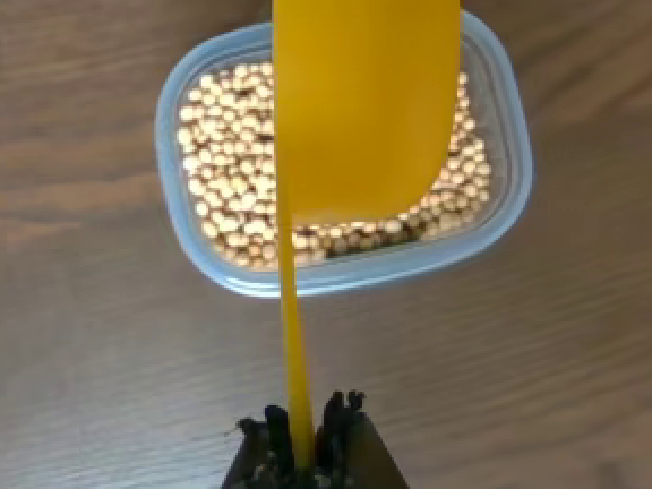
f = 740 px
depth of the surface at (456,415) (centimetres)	39.2
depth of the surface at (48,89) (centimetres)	38.0
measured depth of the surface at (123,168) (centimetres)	38.1
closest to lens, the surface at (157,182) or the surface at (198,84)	surface at (198,84)
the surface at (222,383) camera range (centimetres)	38.1
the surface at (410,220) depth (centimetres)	34.3
